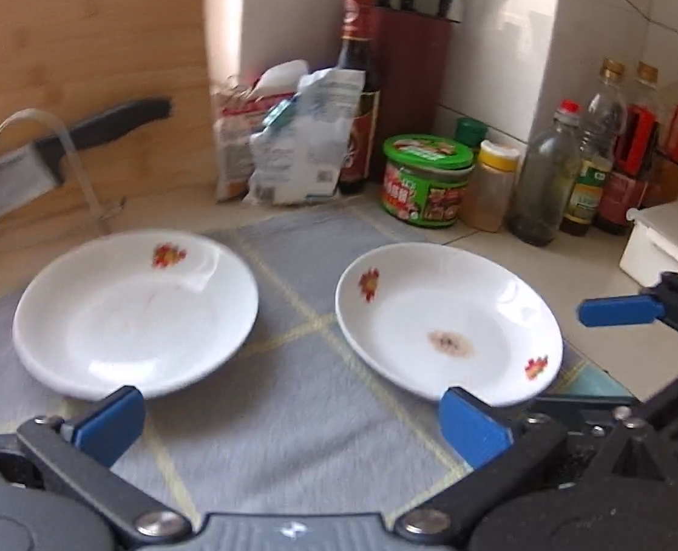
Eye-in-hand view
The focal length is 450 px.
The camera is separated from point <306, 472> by 25.1 centimetres.
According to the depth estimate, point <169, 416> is 26.7 centimetres from the camera.
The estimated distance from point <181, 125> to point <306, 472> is 32.2 centimetres.
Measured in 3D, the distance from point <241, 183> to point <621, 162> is 50.2 centimetres.
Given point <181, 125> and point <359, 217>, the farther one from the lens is point <359, 217>.
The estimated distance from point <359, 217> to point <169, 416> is 31.3 centimetres.
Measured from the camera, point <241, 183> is 50.1 centimetres away.
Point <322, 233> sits 46.6 centimetres from the camera.
